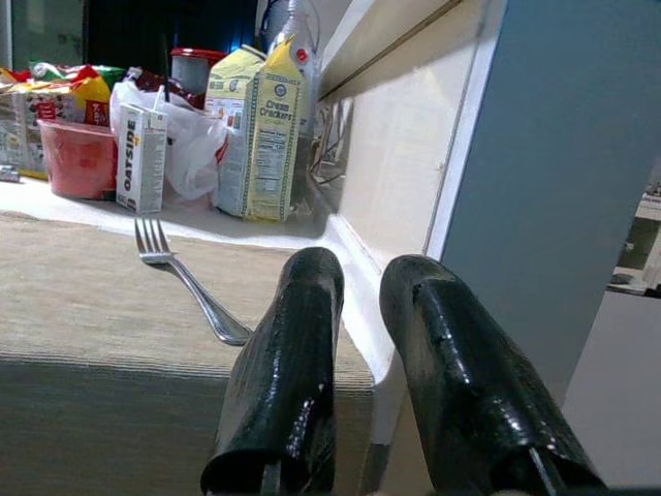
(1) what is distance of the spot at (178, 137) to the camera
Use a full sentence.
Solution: Measured from the camera, the spot at (178, 137) is 489 millimeters away.
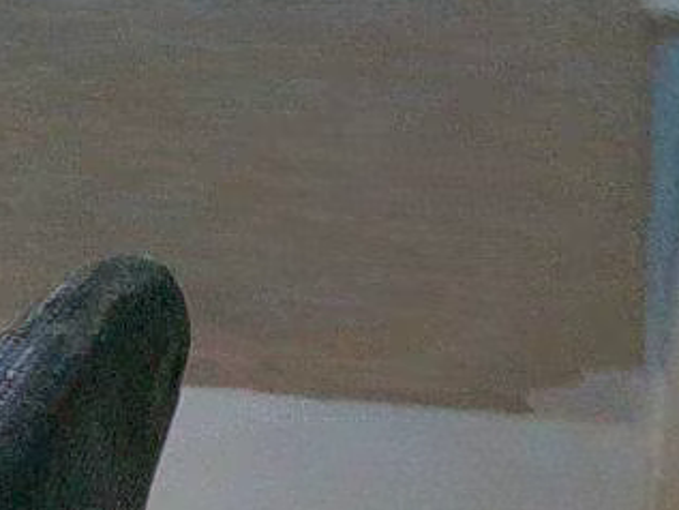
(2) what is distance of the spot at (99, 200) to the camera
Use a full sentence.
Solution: Measured from the camera, the spot at (99, 200) is 312 millimeters away.
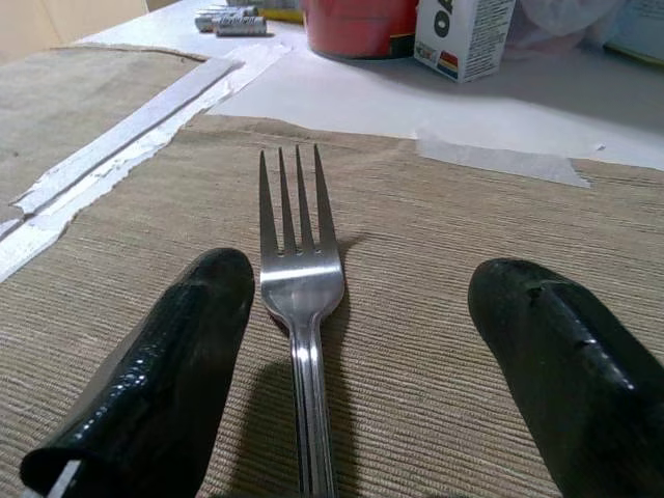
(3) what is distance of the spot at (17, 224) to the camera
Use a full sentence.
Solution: Measured from the camera, the spot at (17, 224) is 160 millimeters away.
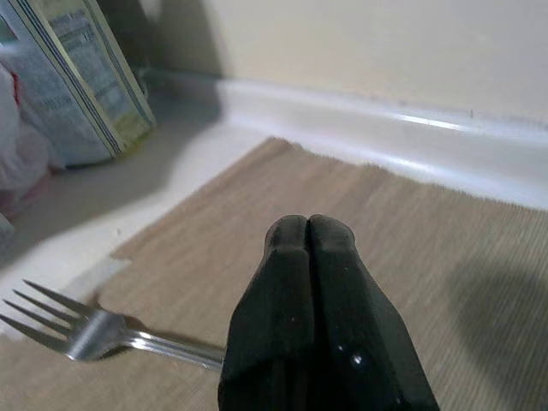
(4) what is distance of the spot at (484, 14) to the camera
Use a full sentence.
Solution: Measured from the camera, the spot at (484, 14) is 155 millimeters away.
